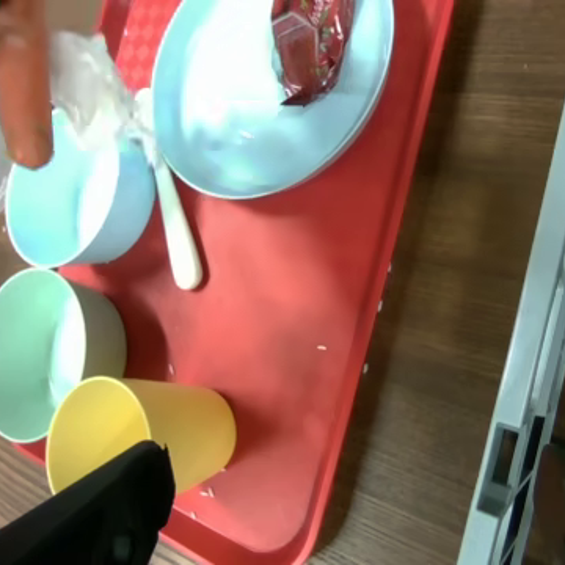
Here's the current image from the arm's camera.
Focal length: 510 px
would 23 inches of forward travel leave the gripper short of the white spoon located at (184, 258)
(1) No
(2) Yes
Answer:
(1) No
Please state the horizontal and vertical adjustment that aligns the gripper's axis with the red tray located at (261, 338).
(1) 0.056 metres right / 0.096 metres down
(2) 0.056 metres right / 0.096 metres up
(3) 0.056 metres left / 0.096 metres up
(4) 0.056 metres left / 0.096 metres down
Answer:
(4) 0.056 metres left / 0.096 metres down
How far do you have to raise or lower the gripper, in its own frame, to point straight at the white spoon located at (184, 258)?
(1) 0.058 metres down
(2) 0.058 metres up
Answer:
(1) 0.058 metres down
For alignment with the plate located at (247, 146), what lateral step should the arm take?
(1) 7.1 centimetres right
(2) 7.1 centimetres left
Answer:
(2) 7.1 centimetres left
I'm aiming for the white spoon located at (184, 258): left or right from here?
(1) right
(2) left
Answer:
(2) left
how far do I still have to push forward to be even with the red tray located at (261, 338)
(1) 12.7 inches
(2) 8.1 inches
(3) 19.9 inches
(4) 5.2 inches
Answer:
(2) 8.1 inches
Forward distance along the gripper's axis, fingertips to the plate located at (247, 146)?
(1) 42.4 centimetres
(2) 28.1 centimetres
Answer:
(2) 28.1 centimetres
